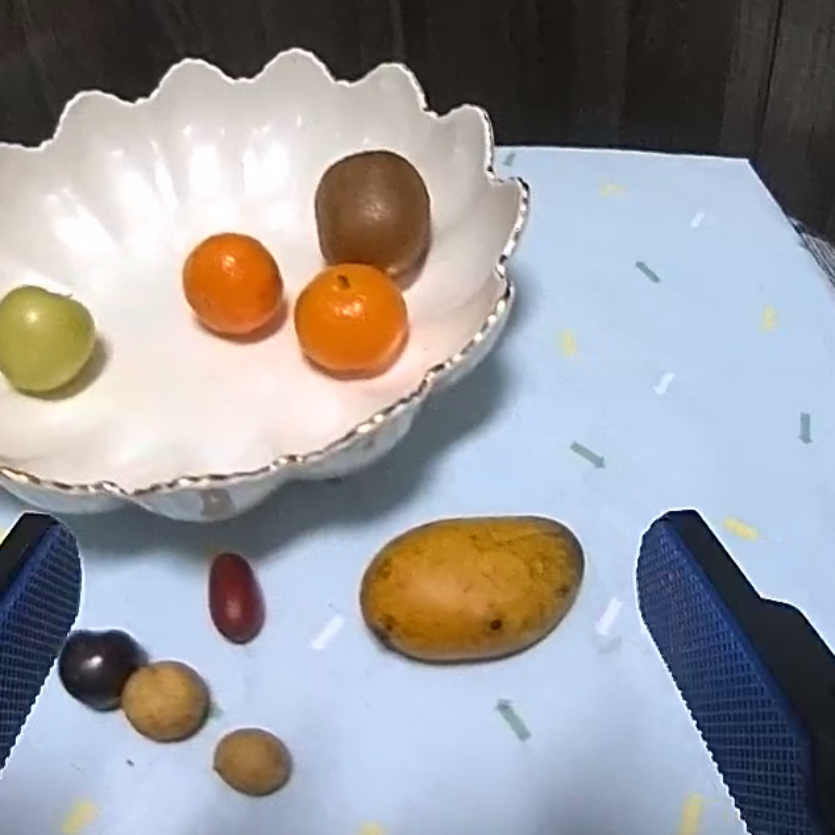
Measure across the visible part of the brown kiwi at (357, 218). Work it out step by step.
Actual size: about 5.2 cm
Opposite edges: (315, 218), (431, 218)
Apparent size = 431 - 315 = 116 px
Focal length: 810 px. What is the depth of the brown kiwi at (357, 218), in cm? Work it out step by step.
Distance = focal length * actual size / apparent size = 810 * 5.2 / 116 = 36.3 cm
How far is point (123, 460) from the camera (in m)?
0.32
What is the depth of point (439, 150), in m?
0.38
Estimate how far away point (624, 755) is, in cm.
21.5
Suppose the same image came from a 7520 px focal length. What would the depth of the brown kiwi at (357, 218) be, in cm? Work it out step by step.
Distance = focal length * actual size / apparent size = 7520 * 5.2 / 116 = 337.1 cm
